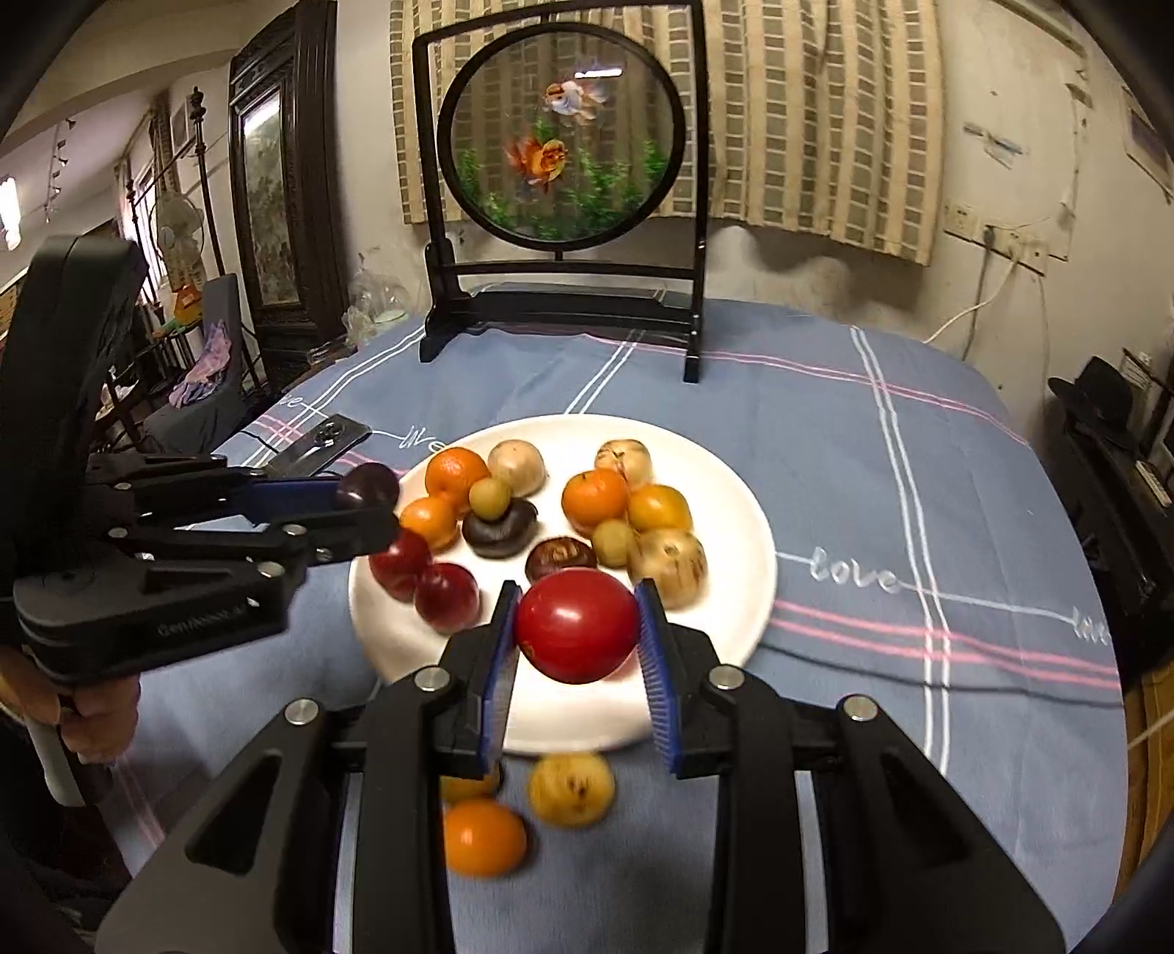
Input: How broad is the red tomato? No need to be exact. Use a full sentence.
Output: Side to side, the width of the red tomato is about 1 inch.
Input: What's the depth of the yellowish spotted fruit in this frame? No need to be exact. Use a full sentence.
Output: The range from the camera to the yellowish spotted fruit is 6 inches.
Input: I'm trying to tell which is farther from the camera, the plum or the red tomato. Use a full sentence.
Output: Of the plum and the red tomato, the more remote from the camera is the plum.
